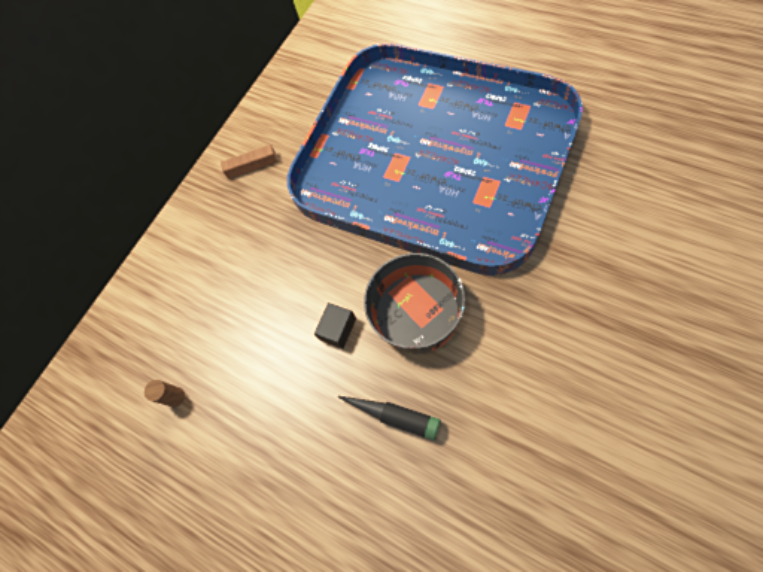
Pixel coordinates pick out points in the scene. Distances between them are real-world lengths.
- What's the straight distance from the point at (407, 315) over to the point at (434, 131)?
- 0.199 meters
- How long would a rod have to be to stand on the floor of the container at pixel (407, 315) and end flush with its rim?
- 0.034 meters
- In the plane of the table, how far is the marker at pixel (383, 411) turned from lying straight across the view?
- 19°
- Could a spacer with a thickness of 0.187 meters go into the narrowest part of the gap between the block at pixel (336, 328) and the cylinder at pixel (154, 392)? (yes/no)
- No
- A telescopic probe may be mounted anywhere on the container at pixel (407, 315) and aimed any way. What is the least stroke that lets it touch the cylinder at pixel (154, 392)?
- 0.180 meters
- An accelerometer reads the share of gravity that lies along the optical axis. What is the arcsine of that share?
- 66°
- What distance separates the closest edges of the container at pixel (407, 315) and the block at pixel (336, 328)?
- 0.014 meters
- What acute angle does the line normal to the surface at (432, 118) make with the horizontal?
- 90°
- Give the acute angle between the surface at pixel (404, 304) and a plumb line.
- 90°
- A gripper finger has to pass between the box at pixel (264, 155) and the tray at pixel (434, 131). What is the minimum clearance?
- 0.028 meters
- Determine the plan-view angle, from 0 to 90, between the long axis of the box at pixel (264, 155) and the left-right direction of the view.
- 17°
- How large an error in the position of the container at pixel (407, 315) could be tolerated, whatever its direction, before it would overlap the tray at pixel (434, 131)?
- 0.013 meters
